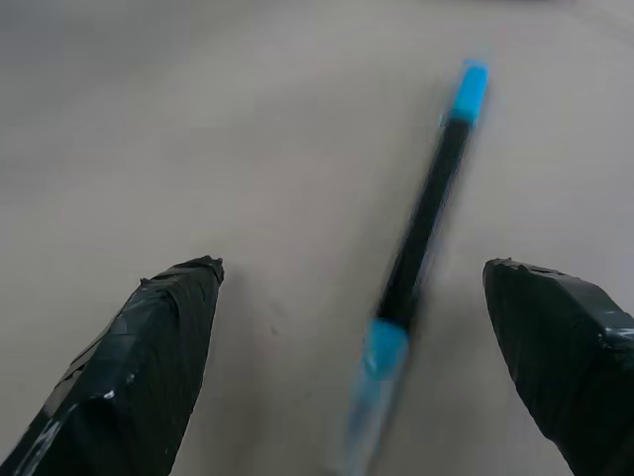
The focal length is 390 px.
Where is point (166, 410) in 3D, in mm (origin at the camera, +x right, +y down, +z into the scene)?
(-25, 29, 67)

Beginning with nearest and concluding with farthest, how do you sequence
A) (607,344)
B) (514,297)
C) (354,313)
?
(607,344)
(514,297)
(354,313)

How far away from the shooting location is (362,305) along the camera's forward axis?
105mm

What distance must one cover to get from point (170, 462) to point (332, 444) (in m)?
0.035

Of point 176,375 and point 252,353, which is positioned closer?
point 176,375

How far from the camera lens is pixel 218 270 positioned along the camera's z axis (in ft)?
0.315

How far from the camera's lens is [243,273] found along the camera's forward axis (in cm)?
11.1

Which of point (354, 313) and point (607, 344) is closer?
point (607, 344)

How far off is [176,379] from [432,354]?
59 millimetres

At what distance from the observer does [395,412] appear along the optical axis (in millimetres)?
89

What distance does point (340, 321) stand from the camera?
10.3cm

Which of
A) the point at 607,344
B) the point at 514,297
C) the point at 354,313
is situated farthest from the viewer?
the point at 354,313

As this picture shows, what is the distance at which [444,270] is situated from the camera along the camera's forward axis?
0.352ft

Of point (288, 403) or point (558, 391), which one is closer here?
point (558, 391)

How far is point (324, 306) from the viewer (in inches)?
4.17

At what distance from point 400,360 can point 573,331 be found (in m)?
0.040

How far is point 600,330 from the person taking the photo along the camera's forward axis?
6.0 centimetres

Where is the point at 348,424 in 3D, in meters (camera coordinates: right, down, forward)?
(0.008, 0.043, 0.090)

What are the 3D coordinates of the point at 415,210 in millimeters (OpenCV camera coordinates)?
(30, -8, 116)

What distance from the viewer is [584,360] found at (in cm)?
6.3

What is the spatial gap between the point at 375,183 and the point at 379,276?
0.102 ft

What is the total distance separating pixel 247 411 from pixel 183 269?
0.037 meters
